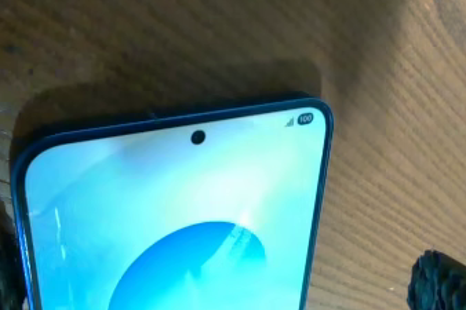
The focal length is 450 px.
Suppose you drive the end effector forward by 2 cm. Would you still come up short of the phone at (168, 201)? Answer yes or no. no
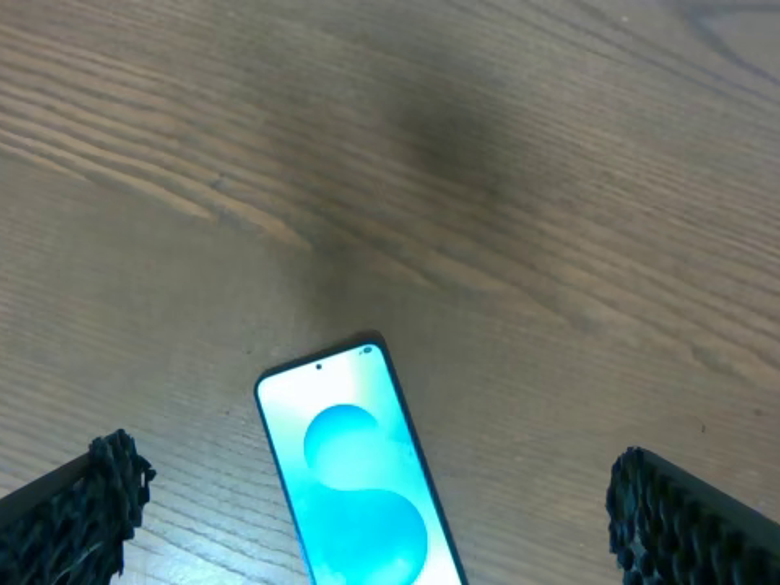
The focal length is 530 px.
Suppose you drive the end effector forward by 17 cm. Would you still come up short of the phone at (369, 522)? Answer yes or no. no
